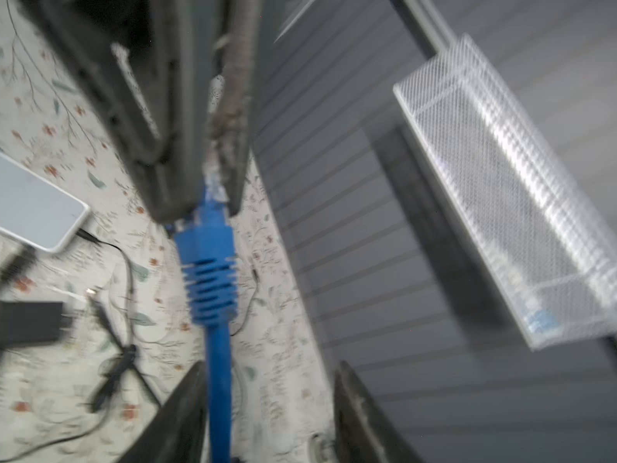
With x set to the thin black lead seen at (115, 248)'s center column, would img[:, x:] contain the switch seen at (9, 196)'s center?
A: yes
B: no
B
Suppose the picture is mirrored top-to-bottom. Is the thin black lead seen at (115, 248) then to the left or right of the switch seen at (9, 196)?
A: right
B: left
A
